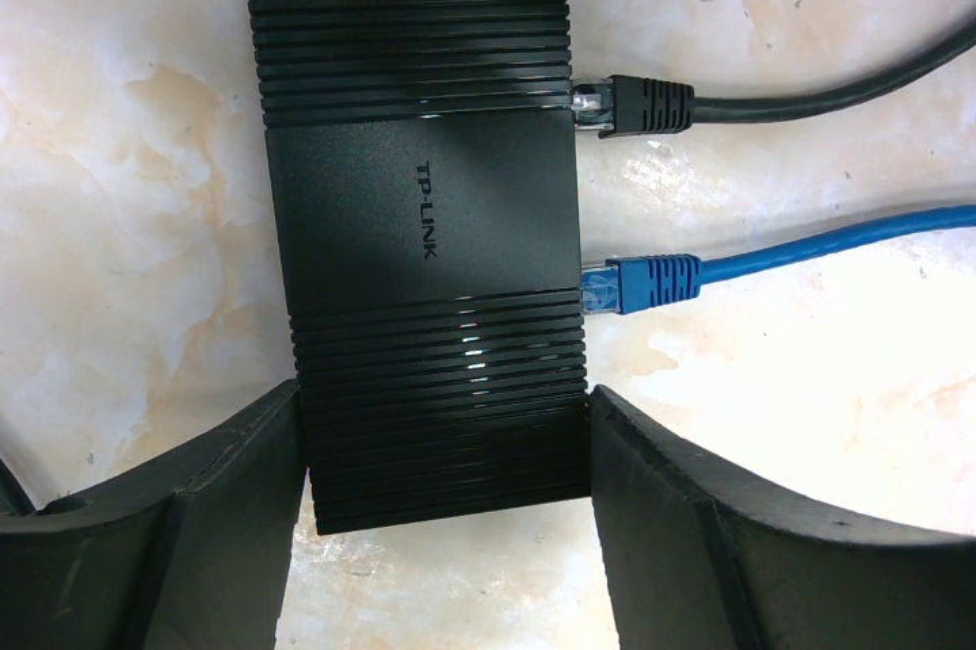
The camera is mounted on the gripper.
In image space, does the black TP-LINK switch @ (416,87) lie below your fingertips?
no
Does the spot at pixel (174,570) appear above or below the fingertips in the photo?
below
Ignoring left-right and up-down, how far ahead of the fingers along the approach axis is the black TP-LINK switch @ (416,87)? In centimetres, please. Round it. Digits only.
3
